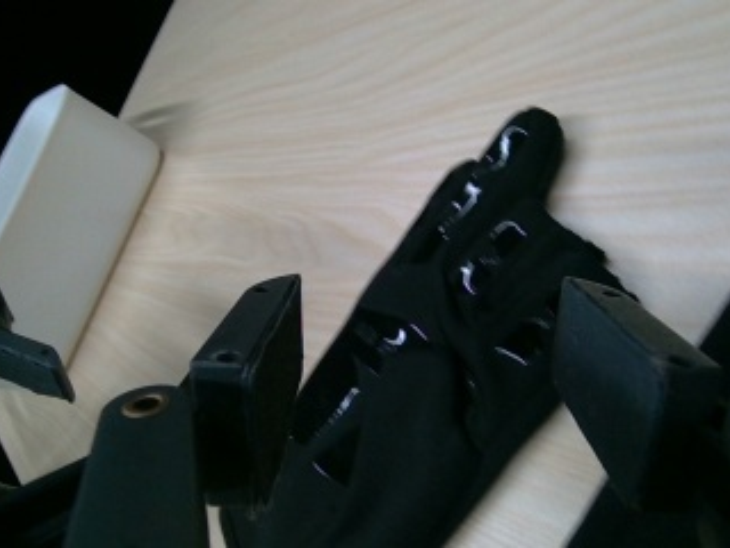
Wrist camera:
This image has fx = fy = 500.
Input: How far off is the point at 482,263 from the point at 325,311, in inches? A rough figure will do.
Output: 4 inches
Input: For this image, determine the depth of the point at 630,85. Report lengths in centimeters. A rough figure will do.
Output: 18 centimeters
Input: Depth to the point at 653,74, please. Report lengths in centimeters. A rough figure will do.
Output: 17 centimeters
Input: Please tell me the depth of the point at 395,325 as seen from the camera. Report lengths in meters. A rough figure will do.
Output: 0.20 meters
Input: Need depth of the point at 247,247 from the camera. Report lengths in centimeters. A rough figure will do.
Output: 32 centimeters
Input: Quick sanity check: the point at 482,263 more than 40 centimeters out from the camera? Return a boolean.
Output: false
